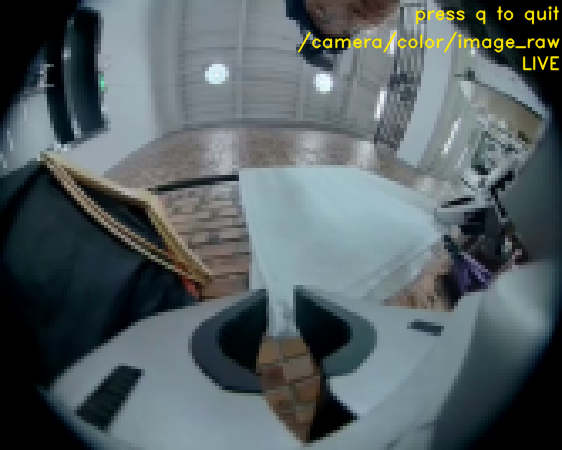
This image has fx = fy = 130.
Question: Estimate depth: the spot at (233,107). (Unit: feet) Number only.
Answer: 10.1

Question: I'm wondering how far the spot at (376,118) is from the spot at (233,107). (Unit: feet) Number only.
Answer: 18.9

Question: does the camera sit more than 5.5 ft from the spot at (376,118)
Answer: yep

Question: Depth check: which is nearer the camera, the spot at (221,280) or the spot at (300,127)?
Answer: spot at (221,280)

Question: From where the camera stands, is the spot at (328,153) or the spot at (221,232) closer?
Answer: spot at (221,232)

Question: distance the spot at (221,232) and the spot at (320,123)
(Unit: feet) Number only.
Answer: 16.8

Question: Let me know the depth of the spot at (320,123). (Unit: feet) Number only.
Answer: 12.8

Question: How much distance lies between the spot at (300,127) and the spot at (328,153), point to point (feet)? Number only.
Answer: 7.2

